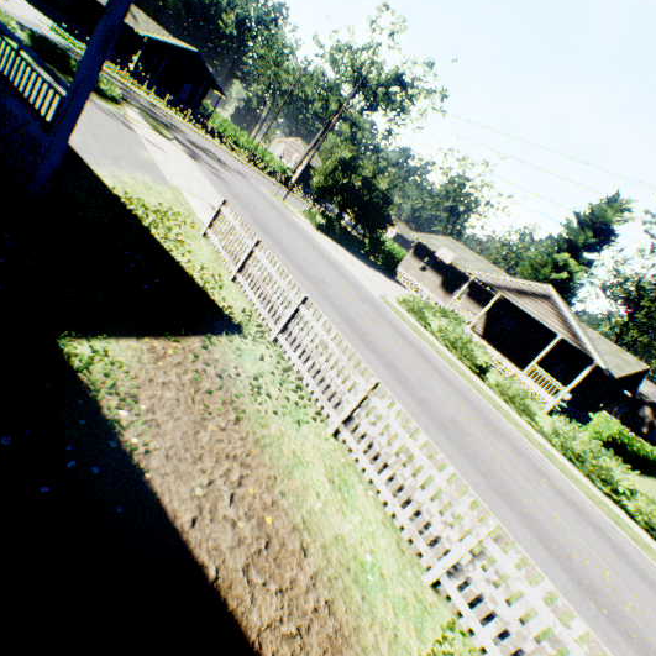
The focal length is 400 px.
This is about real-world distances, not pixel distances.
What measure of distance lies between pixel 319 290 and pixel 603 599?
1133 centimetres

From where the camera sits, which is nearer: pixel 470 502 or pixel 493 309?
pixel 470 502

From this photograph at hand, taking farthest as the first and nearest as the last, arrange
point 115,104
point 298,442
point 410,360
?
1. point 115,104
2. point 410,360
3. point 298,442

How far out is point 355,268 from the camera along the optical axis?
2710cm

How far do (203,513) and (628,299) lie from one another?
67456 mm

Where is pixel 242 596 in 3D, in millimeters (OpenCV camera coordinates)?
(-787, 2428, 3657)

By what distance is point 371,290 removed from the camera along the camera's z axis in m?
23.5

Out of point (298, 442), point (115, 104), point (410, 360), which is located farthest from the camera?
point (115, 104)

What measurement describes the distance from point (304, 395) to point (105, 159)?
32.8 ft

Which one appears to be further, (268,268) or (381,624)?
(268,268)

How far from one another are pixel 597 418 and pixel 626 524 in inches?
442

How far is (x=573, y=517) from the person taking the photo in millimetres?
12304

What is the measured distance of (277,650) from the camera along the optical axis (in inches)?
137

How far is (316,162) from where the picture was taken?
214ft

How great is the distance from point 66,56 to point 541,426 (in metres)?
30.0

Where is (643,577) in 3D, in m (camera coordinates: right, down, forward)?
(8.62, 6.84, 11.81)

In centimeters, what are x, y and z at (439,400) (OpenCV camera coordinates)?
(358, 235, 1331)

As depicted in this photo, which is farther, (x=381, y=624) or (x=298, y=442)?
(x=298, y=442)

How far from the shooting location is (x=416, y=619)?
16.0ft

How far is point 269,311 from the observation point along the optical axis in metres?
9.70

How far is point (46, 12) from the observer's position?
42.8m

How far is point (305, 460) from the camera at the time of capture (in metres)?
5.94

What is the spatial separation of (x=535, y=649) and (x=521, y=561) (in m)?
3.20
